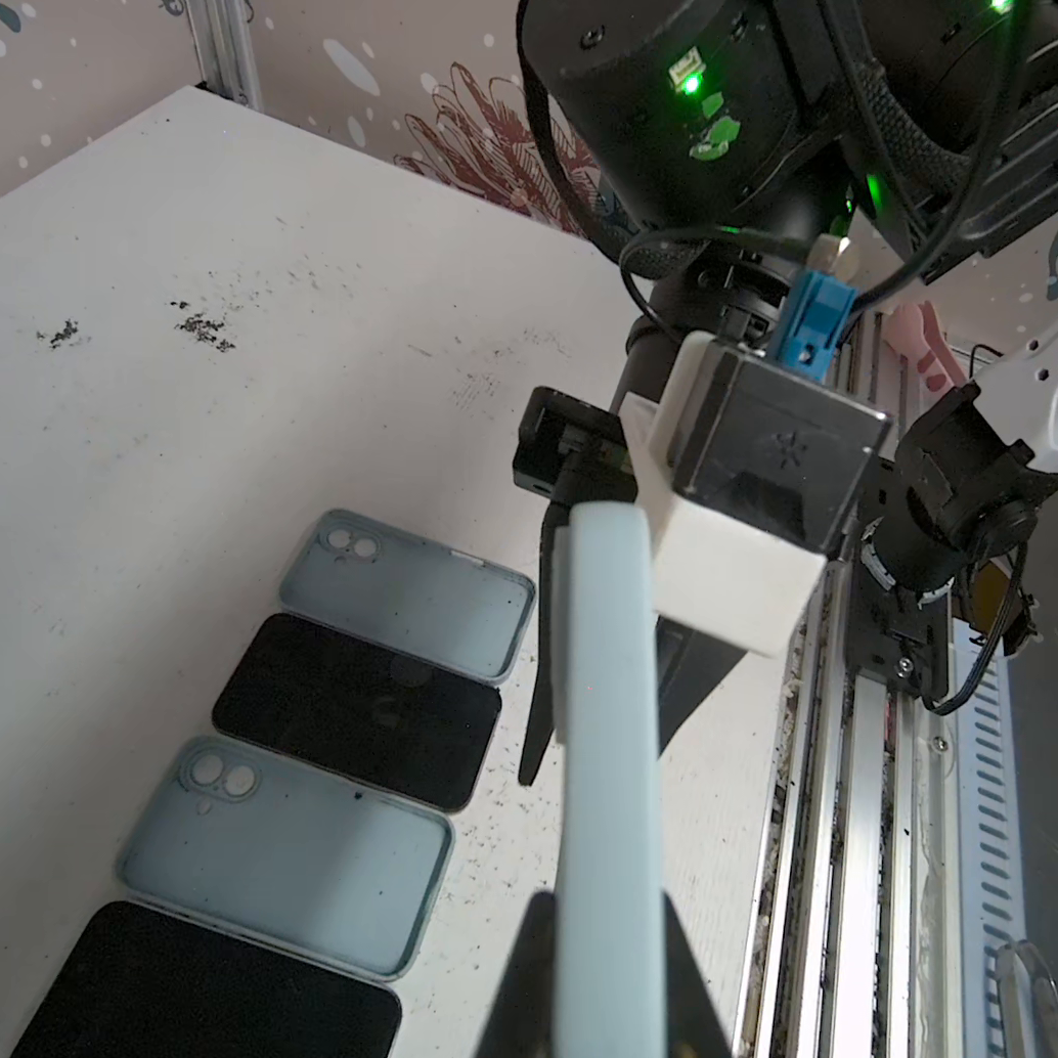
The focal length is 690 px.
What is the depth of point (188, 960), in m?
0.312
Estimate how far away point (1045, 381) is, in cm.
39.1
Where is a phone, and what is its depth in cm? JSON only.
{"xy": [194, 1041], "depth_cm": 29.7}
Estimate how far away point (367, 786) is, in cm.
37.3
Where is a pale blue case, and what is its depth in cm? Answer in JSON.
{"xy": [304, 866], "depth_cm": 34.6}
